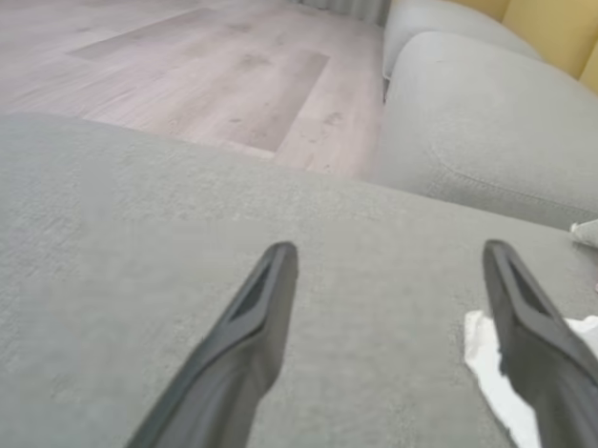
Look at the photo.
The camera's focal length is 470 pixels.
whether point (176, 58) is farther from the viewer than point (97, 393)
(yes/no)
Yes.

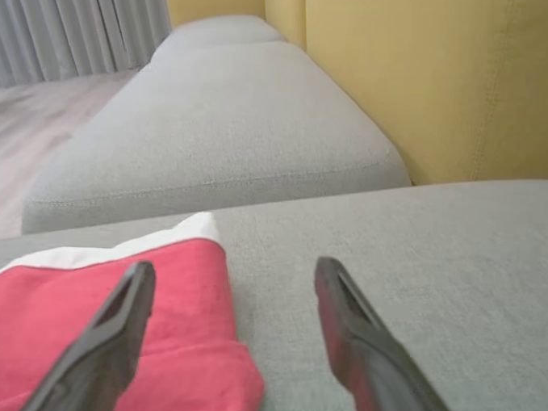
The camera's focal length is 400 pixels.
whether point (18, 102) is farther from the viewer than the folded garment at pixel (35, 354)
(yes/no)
Yes.

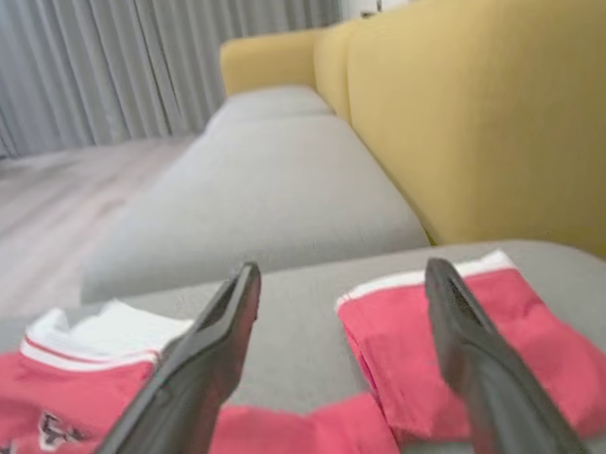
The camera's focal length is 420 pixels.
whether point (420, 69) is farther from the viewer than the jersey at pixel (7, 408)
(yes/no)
Yes.

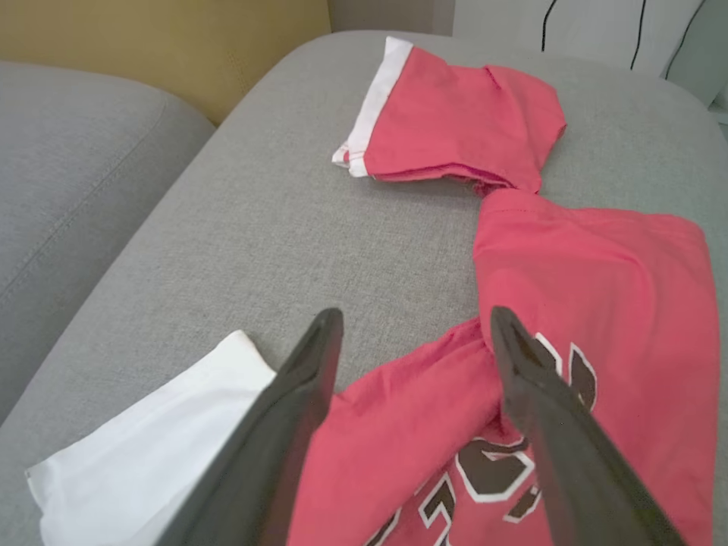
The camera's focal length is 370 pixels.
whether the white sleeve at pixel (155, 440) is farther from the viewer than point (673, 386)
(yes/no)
Yes.

